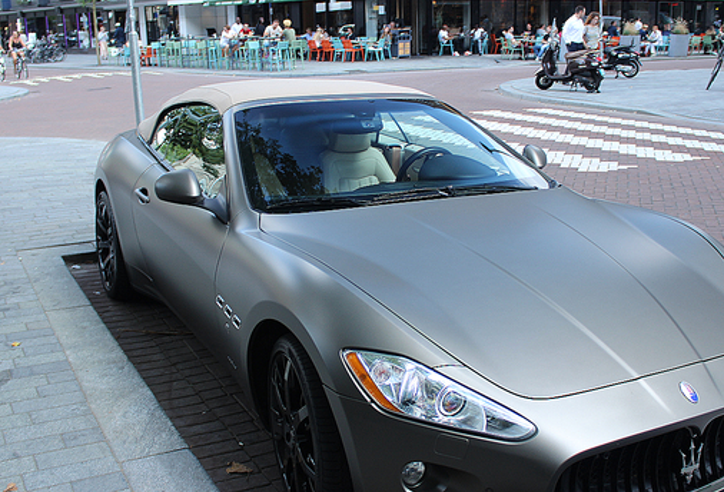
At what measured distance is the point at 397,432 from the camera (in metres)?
2.25

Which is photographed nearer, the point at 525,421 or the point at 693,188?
the point at 525,421

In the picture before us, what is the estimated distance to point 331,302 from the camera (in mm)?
2562

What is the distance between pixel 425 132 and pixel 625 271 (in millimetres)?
1483

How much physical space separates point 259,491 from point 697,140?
33.9 ft

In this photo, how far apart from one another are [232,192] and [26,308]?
7.89ft

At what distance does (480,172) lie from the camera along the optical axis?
149 inches

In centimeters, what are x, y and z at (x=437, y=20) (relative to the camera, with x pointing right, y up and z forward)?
(368, 1104, 3845)

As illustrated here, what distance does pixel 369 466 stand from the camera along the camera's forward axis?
2.34 m

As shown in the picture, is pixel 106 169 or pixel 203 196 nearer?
pixel 203 196

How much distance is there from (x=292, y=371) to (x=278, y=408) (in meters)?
0.24

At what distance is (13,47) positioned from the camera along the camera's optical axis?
33.2 m

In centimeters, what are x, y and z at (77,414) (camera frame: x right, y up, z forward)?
(-129, -76, 365)

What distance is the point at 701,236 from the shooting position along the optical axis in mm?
3277

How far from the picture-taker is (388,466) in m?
2.29

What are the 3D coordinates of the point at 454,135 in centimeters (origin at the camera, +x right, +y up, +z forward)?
(47, 57, 402)

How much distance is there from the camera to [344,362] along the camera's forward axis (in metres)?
2.41

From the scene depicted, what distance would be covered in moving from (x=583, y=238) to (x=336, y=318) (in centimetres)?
113

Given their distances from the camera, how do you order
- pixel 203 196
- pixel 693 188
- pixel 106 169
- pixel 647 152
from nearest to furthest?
pixel 203 196 → pixel 106 169 → pixel 693 188 → pixel 647 152

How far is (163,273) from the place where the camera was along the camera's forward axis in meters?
4.09

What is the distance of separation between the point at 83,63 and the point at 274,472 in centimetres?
4212

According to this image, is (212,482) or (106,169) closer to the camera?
(212,482)

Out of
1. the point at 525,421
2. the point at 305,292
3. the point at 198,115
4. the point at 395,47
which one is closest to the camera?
the point at 525,421
